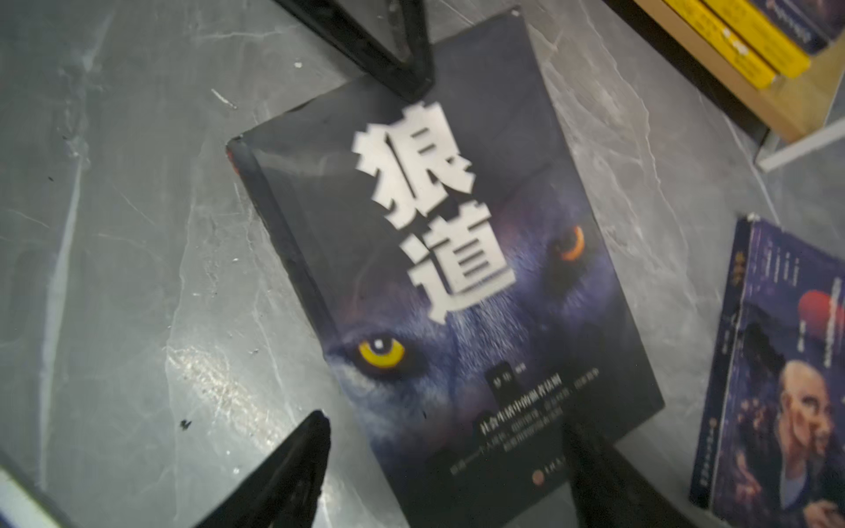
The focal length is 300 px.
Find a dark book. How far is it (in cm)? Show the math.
Location: (424, 206)
Opposite edges: (323, 350), (596, 225)
Apparent span = sqrt((596 - 323)**2 + (350 - 225)**2) = 300 px
Physical span ~ 14.7 cm
Distance from the camera = focal length * physical span / apparent span = 300 * 14.7 / 300 = 14.7 cm
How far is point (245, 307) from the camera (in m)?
0.158
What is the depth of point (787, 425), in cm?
19.2
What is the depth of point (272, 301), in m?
0.162
